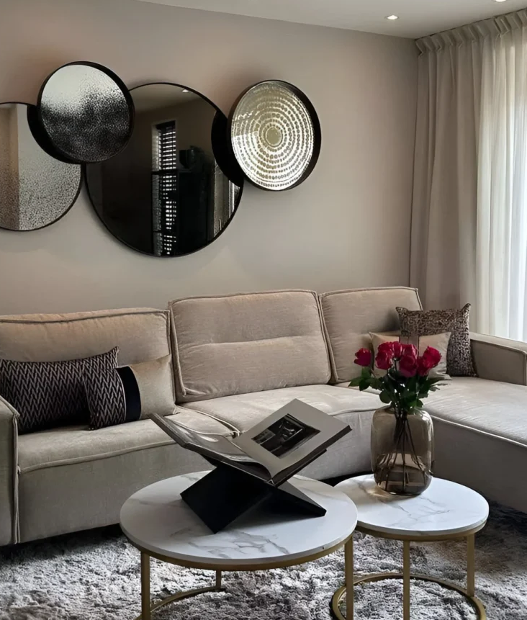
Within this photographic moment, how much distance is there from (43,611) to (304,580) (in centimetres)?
86

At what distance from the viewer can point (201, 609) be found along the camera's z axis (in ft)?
8.12

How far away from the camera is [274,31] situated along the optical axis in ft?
14.5

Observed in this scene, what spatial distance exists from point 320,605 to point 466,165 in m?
3.01

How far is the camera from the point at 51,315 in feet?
11.4

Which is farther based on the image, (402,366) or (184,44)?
(184,44)

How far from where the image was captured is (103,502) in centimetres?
291

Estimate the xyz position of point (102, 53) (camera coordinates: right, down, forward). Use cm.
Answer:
(-79, -126, 394)

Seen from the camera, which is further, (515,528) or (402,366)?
(515,528)

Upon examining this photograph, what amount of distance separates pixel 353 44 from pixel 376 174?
2.52 ft

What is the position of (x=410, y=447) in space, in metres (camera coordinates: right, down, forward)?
(0.45, 0.42, 2.44)

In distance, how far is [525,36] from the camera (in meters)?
4.30

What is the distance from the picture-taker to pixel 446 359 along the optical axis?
13.4 feet

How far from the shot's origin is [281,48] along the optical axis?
175 inches

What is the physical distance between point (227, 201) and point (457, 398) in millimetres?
1620

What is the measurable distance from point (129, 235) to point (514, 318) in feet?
7.12

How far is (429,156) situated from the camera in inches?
194

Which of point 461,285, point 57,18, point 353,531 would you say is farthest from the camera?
point 461,285

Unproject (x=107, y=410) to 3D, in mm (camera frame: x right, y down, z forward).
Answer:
(-611, 395, 3098)

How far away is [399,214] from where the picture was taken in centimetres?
503

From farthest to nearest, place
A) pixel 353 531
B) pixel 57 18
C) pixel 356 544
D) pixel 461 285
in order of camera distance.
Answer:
pixel 461 285 → pixel 57 18 → pixel 356 544 → pixel 353 531

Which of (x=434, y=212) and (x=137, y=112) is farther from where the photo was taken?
(x=434, y=212)

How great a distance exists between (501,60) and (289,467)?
3.15 m
